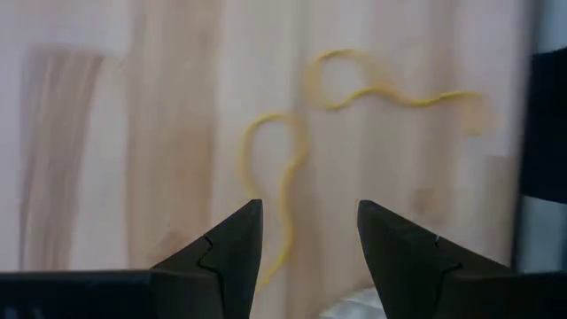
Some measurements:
* **shallower of the surface at (x=367, y=303) and the surface at (x=33, y=259):** the surface at (x=33, y=259)
* **foreground pick, the surface at (x=545, y=127) vs the surface at (x=207, y=113):** the surface at (x=207, y=113)
* **shallower of the surface at (x=89, y=221) and the surface at (x=382, y=283):** the surface at (x=382, y=283)
